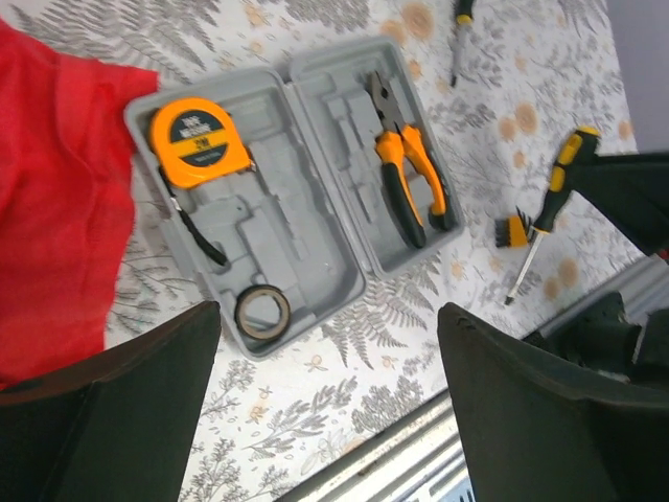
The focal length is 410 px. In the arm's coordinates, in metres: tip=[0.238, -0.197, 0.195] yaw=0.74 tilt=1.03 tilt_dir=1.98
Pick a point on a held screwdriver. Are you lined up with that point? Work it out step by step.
Held screwdriver: pixel (552, 204)
Where the gripper would land if it went straight down: (215, 294)
Offset right in the picture ≈ 0.231 m
Offset up in the picture ≈ 0.071 m
Picture right, in the arm's axes = (cos(yaw), sin(yaw)) = (cos(0.74), sin(0.74)) = (0.738, 0.674)
Picture up, in the arm's axes = (-sin(yaw), cos(yaw)) = (-0.674, 0.738)
Move = offset right × picture right + offset up × picture up = 0.231 × (0.738, 0.674) + 0.071 × (-0.674, 0.738) = (0.123, 0.208) m
Goal = tip + move = (0.238, -0.197) + (0.123, 0.208) = (0.361, 0.011) m
Distance to move = √(0.123² + 0.208²) = 0.242 m
Lined up (within 0.02 m)? 0.242 ≥ 0.02, so no
